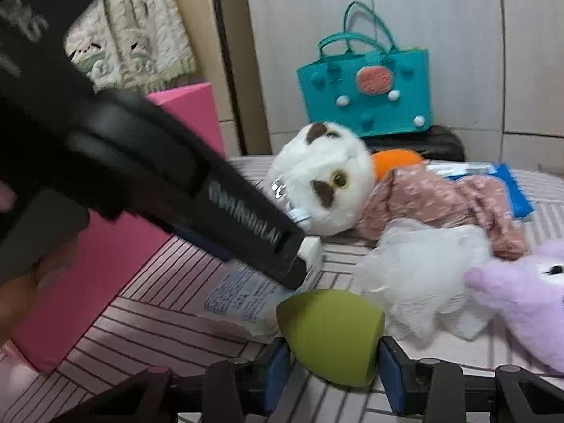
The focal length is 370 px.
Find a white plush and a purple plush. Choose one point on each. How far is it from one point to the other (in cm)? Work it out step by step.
White plush: pixel (322, 178), depth: about 22.7 cm
Purple plush: pixel (554, 300), depth: about 14.3 cm
Gap across the image: about 12.7 cm
Depth gap = 22.7 - 14.3 = 8.4 cm
Straight-line distance = sqrt(gap across the image^2 + depth gap^2) = sqrt(12.7^2 + 8.4^2) = 15.2 cm
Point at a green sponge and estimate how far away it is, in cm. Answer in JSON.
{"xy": [333, 331], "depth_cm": 13.7}
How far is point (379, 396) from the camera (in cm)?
15.9
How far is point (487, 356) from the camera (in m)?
0.17
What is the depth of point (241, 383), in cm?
9.9
